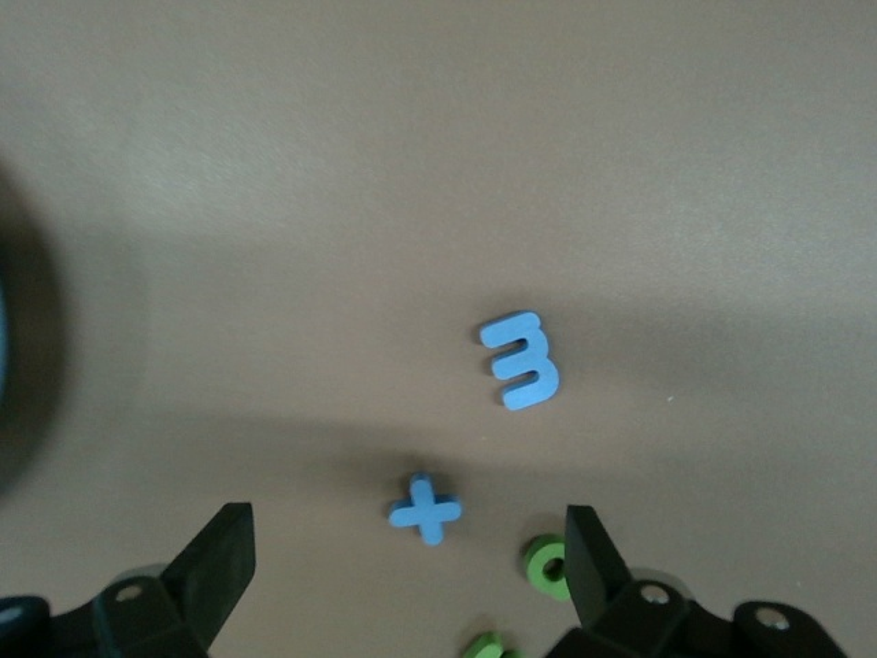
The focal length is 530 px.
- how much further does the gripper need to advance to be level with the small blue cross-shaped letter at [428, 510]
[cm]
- ~5.5 cm
